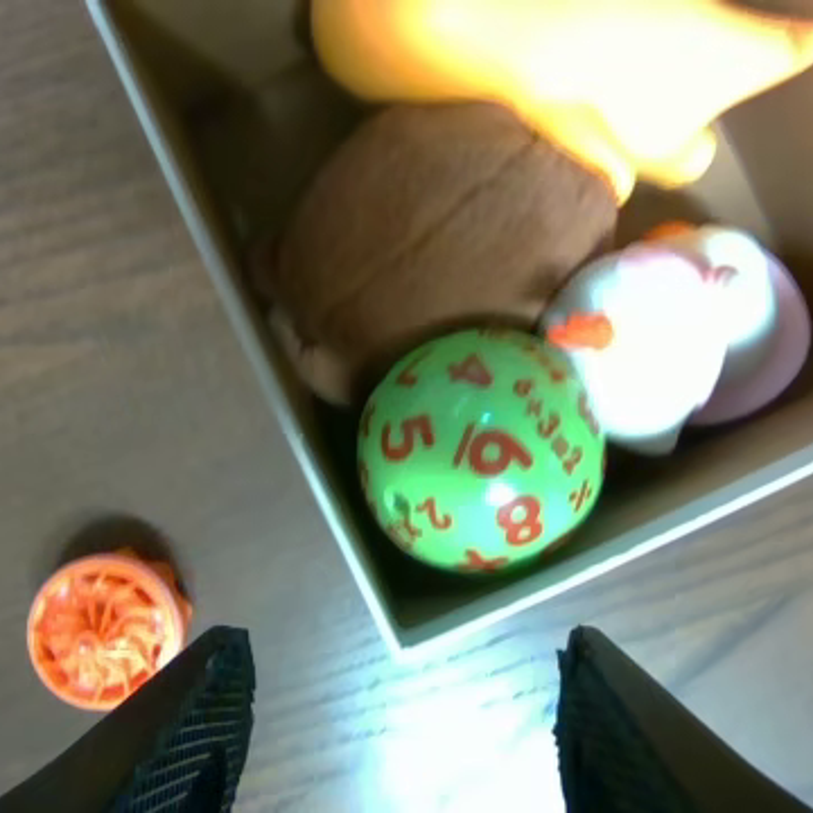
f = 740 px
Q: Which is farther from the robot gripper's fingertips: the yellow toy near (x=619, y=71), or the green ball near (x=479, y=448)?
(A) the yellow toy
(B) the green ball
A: (A)
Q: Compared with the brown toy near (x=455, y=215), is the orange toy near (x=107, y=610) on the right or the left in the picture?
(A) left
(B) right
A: (A)
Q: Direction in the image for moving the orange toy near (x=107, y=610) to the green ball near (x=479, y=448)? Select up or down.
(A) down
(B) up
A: (B)
